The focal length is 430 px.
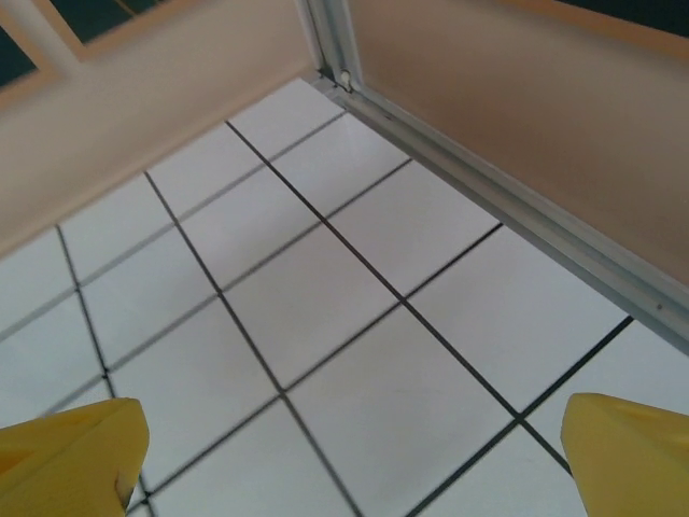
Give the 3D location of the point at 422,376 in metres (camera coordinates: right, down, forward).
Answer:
(0.047, 0.069, 0.257)

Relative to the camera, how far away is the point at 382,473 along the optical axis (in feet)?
0.760

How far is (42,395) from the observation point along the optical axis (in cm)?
31.1

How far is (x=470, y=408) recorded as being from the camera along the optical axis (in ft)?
0.789

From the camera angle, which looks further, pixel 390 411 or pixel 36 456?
pixel 390 411

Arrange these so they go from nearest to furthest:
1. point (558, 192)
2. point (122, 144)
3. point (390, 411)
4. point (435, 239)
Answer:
point (390, 411)
point (435, 239)
point (558, 192)
point (122, 144)

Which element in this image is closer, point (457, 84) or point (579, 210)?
point (579, 210)

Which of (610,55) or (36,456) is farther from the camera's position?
(610,55)

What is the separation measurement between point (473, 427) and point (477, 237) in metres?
0.131

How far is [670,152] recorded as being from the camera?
0.249 metres

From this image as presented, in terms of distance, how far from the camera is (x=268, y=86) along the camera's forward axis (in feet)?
1.611

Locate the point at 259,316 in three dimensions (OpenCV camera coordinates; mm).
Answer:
(-61, 38, 308)

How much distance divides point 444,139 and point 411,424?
10.89 inches

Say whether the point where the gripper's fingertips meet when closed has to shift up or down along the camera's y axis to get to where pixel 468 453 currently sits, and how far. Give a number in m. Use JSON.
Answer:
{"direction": "down", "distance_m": 0.069}

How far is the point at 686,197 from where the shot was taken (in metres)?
0.256

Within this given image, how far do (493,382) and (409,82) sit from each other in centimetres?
31.5

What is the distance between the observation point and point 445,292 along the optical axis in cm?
28.5

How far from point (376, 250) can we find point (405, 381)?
102 millimetres

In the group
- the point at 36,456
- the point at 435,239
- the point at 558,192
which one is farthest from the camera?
the point at 558,192

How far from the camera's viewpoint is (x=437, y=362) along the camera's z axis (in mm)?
259

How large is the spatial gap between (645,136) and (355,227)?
0.647 feet

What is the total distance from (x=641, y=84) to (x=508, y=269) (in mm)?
130

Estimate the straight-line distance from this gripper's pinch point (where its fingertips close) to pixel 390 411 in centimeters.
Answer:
16.7

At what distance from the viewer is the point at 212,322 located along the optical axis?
0.314 metres

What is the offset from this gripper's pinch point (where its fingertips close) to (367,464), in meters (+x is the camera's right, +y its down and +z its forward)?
(0.011, 0.078, 0.143)

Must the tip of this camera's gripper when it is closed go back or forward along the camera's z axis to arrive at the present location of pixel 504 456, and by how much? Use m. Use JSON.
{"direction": "forward", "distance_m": 0.130}

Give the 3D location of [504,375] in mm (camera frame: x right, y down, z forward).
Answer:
(93, 65, 246)
